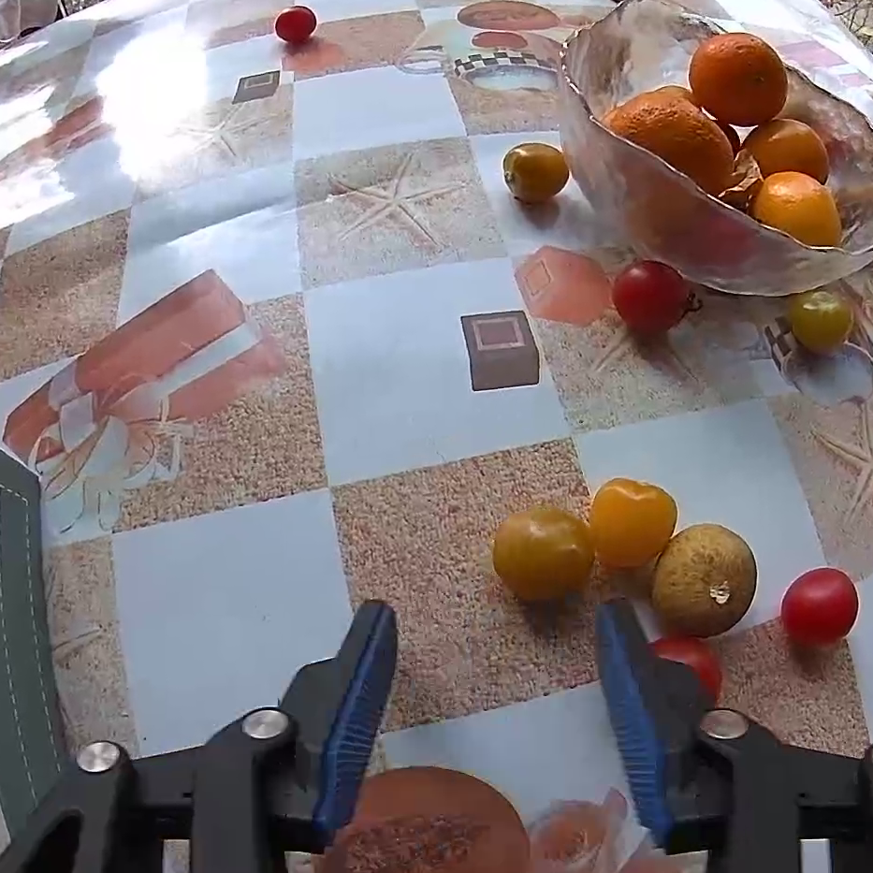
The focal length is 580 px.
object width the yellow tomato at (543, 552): 2.3 cm
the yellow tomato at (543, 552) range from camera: 12.6 cm
